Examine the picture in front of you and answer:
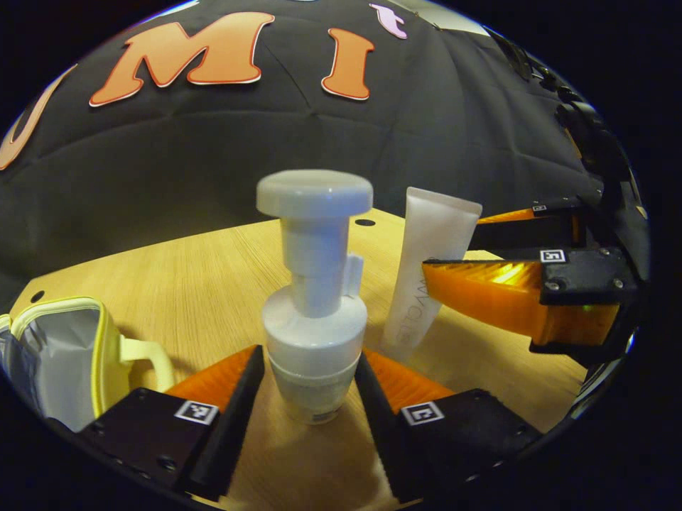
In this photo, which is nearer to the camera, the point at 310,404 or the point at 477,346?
the point at 310,404

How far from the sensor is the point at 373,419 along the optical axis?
8.2 centimetres

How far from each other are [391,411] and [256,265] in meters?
0.361

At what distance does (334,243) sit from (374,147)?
0.685 m

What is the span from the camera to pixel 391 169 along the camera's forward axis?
0.731m

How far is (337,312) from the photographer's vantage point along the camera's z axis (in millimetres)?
98

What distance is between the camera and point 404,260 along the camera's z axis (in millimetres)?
173

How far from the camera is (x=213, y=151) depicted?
1.270ft

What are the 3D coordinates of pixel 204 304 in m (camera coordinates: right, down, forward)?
(-0.193, 0.081, 0.275)

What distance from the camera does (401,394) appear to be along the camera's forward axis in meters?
0.086

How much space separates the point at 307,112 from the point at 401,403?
0.617 meters

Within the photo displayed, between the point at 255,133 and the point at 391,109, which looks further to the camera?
the point at 391,109

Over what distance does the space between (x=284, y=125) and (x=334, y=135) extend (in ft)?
0.476

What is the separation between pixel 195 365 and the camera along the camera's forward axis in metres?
0.187

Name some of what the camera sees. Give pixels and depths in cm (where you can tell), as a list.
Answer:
- pump bottle (315, 312): 9.2 cm
- suitcase (62, 358)
- tube (417, 255): 16.1 cm

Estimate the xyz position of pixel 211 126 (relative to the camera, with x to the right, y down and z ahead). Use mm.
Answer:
(-259, -315, 347)

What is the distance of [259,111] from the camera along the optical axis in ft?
1.286

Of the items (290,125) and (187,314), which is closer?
(187,314)
